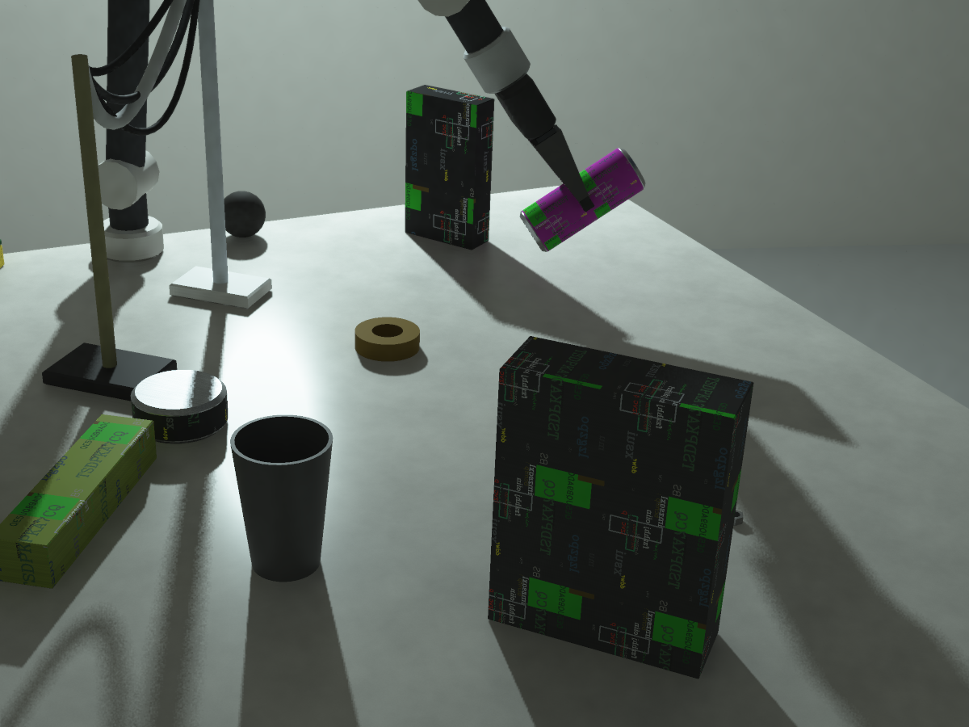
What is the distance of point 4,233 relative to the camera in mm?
3887

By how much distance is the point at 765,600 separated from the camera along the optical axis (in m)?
1.007

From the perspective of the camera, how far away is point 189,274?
4.889 ft

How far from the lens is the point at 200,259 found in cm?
156.9

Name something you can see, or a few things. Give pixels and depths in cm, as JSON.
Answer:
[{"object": "can", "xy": [182, 405], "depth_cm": 117.5}]

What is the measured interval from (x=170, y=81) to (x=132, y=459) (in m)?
2.861

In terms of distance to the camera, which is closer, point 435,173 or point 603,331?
point 603,331

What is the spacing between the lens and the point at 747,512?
111.7cm

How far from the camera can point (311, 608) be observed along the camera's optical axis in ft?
3.206

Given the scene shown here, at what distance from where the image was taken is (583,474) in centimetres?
89.0

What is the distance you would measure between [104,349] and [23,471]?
6.88 inches

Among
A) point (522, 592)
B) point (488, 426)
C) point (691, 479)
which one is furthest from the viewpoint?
point (488, 426)

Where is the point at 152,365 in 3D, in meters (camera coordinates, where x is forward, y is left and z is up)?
(1.286, 0.321, -0.002)

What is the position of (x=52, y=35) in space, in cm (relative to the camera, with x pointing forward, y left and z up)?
(366.1, 118.7, 90.0)

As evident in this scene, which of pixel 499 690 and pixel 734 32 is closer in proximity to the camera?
pixel 499 690

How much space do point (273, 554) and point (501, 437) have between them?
0.211 metres

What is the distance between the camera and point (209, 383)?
1.214 metres

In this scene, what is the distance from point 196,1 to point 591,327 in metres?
0.527
